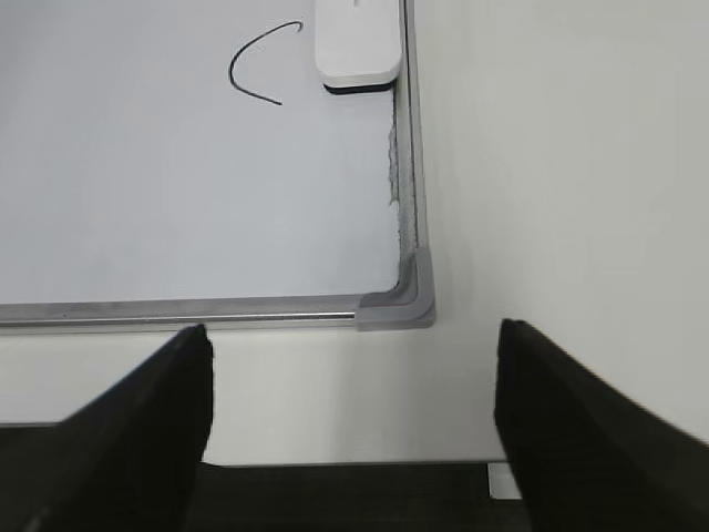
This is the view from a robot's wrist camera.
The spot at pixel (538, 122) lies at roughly 38.0 cm from the camera.
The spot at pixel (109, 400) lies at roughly 8.8 cm from the camera.
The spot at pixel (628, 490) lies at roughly 6.5 cm from the camera.
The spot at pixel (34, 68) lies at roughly 43.8 cm from the camera.
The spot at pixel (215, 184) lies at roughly 37.3 cm from the camera.
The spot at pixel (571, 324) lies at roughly 31.5 cm from the camera.
